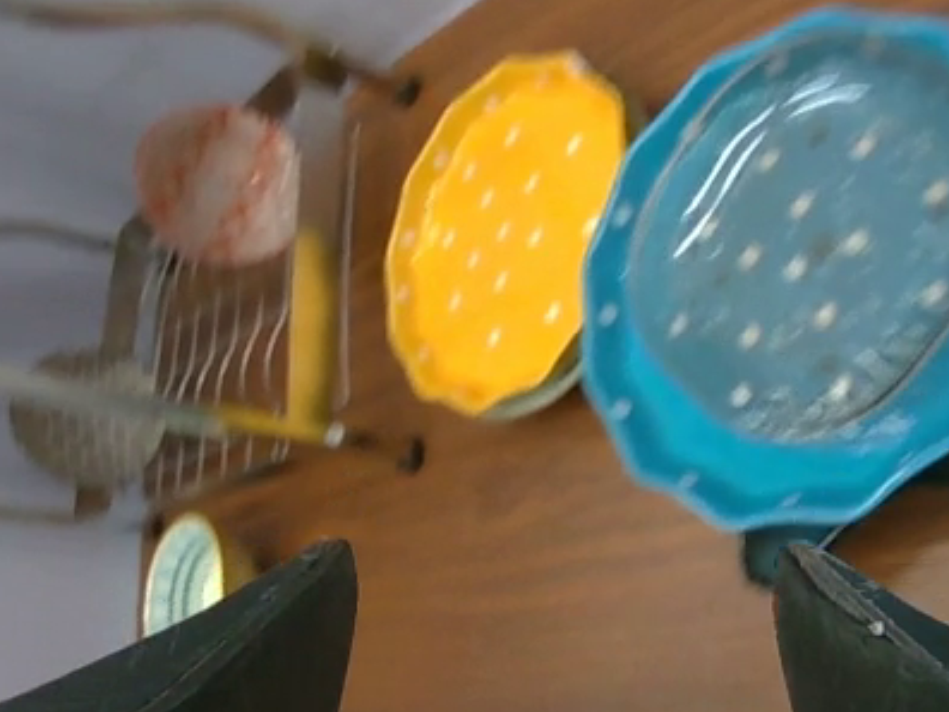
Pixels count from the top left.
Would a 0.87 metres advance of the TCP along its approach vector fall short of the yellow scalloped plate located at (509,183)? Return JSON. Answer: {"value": false}
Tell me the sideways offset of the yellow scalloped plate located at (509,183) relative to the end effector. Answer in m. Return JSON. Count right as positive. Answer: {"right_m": -0.032}
